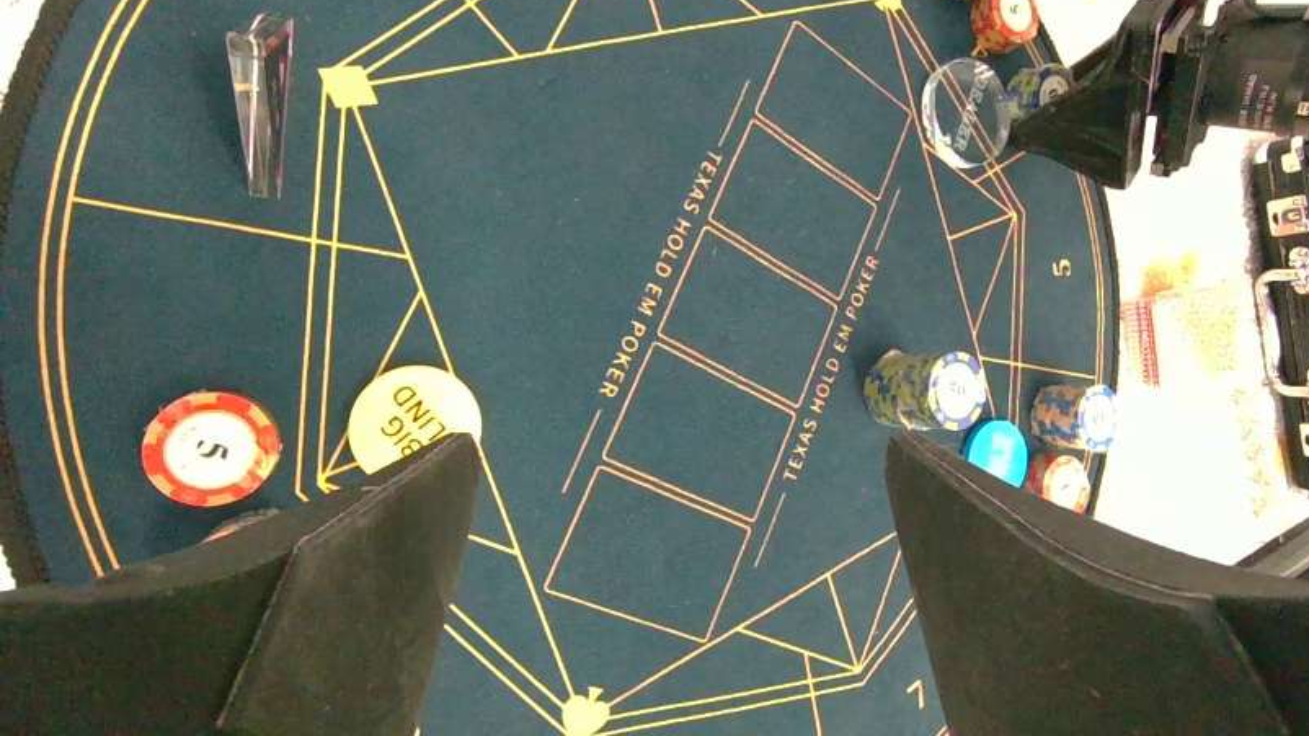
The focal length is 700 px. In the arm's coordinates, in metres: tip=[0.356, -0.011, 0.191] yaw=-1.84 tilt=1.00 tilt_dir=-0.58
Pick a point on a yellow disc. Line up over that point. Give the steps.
Yellow disc: at (415, 405)
Going straight down, the gripper lands at: (519, 414)
Gap right in the image ≈ -0.043 m
Gap up in the image ≈ 0.004 m
Image right, in the arm's axes = (cos(yaw), sin(yaw)) = (cos(-1.84), sin(-1.84)) = (-0.266, -0.964)
Image up, in the arm's axes = (-sin(yaw), cos(yaw)) = (0.964, -0.266)
Move = gap right × image right + gap up × image up = -0.043 × (-0.266, -0.964) + 0.004 × (0.964, -0.266) = (0.015, 0.040) m
New position = tip + move = (0.356, -0.011) + (0.015, 0.040) = (0.371, 0.029) m
Distance to move = √(0.015² + 0.040²) = 0.043 m
Lined up before the move (within 0.02 m)? 0.043 ≥ 0.02, so no
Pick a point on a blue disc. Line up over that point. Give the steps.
Blue disc: at (996, 449)
Going straight down, the gripper lands at: (519, 414)
Gap right in the image ≈ 0.284 m
Gap up in the image ≈ -0.024 m
Image right, in the arm's axes = (cos(yaw), sin(yaw)) = (cos(-1.84), sin(-1.84)) = (-0.266, -0.964)
Image up, in the arm's axes = (-sin(yaw), cos(yaw)) = (0.964, -0.266)
Move = gap right × image right + gap up × image up = 0.284 × (-0.266, -0.964) + (-0.024) × (0.964, -0.266) = (-0.099, -0.267) m
New position = tip + move = (0.356, -0.011) + (-0.099, -0.267) = (0.257, -0.278) m
Distance to move = √((-0.099)² + (-0.267)²) = 0.285 m
Lined up before the move (within 0.02 m)? 0.285 ≥ 0.02, so no
